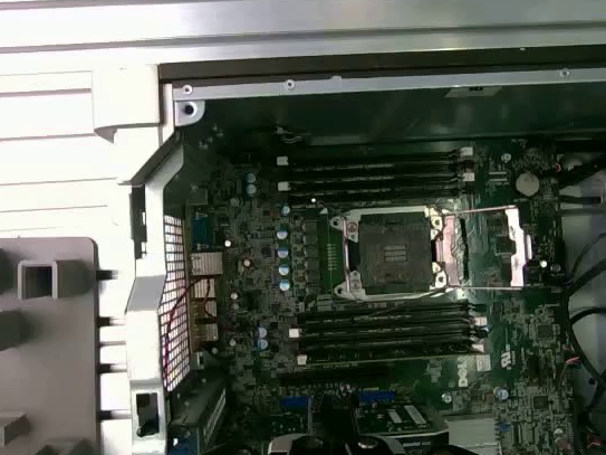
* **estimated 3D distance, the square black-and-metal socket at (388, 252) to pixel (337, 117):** 12.7 centimetres
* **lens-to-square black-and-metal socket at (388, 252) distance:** 36.1 centimetres
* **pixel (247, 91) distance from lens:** 21.7 centimetres
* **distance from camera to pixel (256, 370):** 35.6 centimetres
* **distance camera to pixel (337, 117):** 28.4 centimetres
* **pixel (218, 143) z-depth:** 32.7 centimetres
